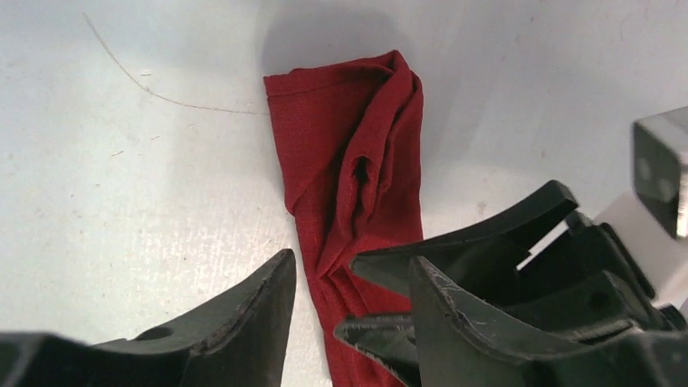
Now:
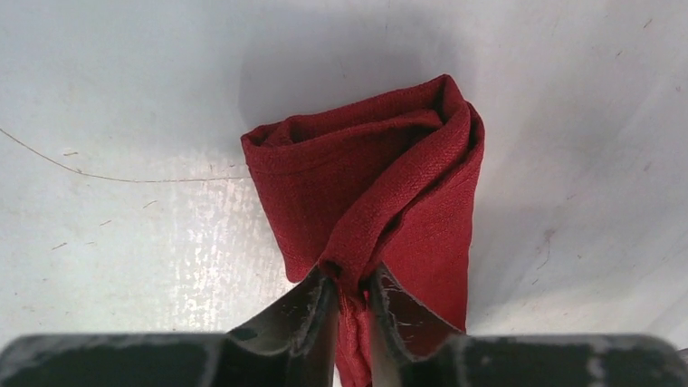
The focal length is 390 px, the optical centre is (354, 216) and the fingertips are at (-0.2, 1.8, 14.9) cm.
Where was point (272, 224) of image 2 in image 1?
[279, 145]
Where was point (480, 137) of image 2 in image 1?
[418, 82]
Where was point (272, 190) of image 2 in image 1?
[286, 108]
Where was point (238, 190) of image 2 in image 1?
[252, 124]
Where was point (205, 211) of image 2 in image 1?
[227, 140]
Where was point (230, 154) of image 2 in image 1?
[251, 93]
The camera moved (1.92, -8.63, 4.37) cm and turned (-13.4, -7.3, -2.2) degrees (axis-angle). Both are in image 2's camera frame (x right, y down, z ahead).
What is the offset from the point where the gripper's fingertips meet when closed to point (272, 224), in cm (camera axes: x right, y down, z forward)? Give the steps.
Match in image 1: (279, 145)
Lens distortion: small
Without the rotation = (279, 145) rotated by (13.4, 7.3, 2.2) degrees = (331, 45)
Parallax in y = 45 - 224 = -179 px
Pixels from centre = 45 - 216 = -171 px
Depth = (focal length × move down - pixels from centre × move ahead) / parallax = (390 × (-8.63) - (-171) × 4.37) / (-179) = (-3365.7 - (-747.27)) / (-179) = -2618.43 / (-179) = 14.6 cm
Right of the camera = (x - centre x) × depth / focal length = (272 - 354) × 14.6 / 390 = -3.1 cm
Down from the camera = (y - centre y) × depth / focal length = (224 - 216) × 14.6 / 390 = 0.3 cm
Offset = (right, down, depth) - fingertips = (-3.1, 0.3, 14.6) - (-0.2, 1.8, 14.9) = (-2.9, -1.5, -0.3) cm
Is that point where the fingertips would close? maybe
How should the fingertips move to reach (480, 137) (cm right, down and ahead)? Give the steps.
Match in image 1: (418, 82)
Lens distortion: small
Without the rotation = (418, 82) rotated by (13.4, 7.3, 2.2) degrees = (490, -34)
Parallax in y = -34 - 137 = -171 px
Pixels from centre = -34 - 216 = -250 px
Depth = (focal length × move down - pixels from centre × move ahead) / parallax = (390 × (-8.63) - (-250) × 4.37) / (-171) = (-3365.7 - (-1092.5)) / (-171) = -2273.2 / (-171) = 13.3 cm
Right of the camera = (x - centre x) × depth / focal length = (480 - 354) × 13.3 / 390 = 4.3 cm
Down from the camera = (y - centre y) × depth / focal length = (137 - 216) × 13.3 / 390 = -2.7 cm
Offset = (right, down, depth) - fingertips = (4.3, -2.7, 13.3) - (-0.2, 1.8, 14.9) = (4.5, -4.5, -1.6) cm
Is that point where the fingertips would close? no
